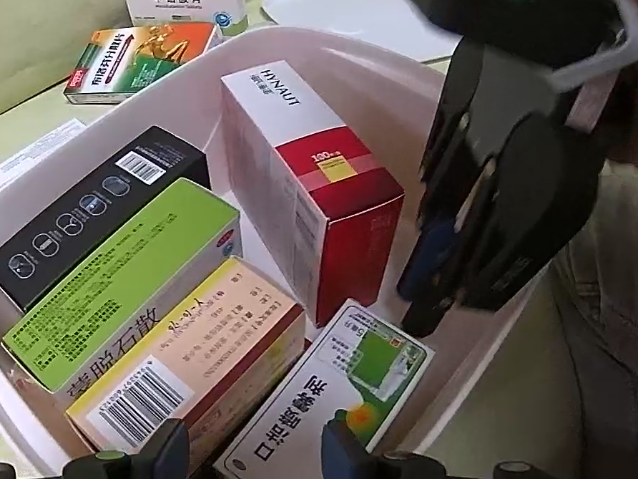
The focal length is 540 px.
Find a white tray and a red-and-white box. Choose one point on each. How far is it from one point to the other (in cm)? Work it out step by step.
White tray: at (348, 13), depth ≈ 55.5 cm
Red-and-white box: at (305, 185), depth ≈ 24.8 cm
Offset across the image ≈ 30.2 cm
Depth offset = 55.5 - 24.8 = 30.7 cm
Total distance = √(offset across the image² + depth offset²) = √(30.2² + 30.7²) = 43.1 cm
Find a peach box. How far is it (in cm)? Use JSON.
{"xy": [184, 371], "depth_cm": 21.6}
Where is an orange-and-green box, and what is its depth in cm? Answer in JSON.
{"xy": [141, 59], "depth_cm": 45.5}
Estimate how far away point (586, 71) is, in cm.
12.5
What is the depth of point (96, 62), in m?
0.473
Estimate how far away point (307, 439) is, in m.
0.234
